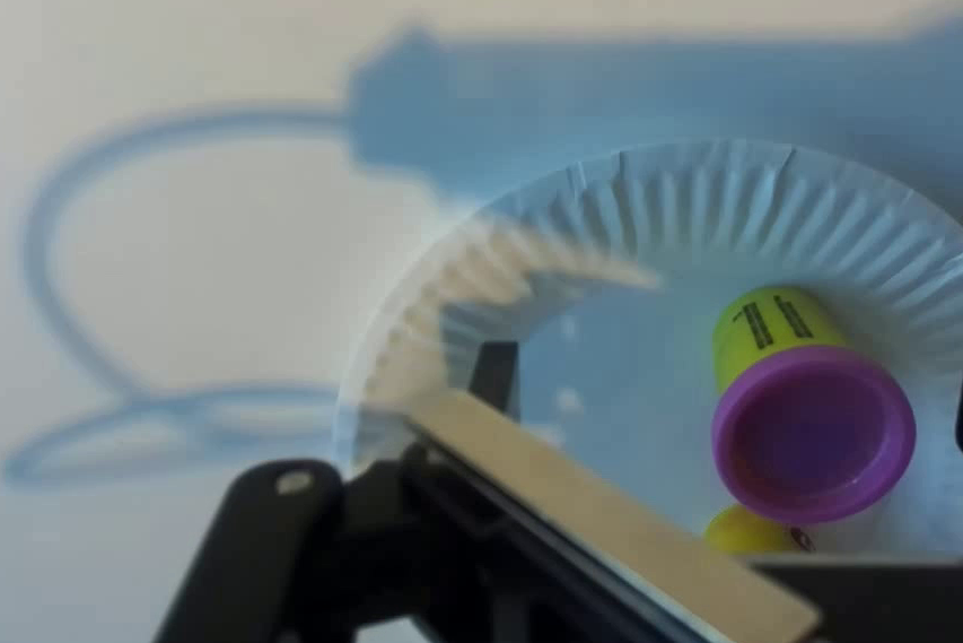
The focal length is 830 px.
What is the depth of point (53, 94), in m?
0.230
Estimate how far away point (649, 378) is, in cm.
26.3
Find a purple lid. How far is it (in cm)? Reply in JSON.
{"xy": [813, 434], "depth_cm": 21.2}
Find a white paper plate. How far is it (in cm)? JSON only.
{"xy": [708, 196], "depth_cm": 22.8}
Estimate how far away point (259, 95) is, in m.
0.229
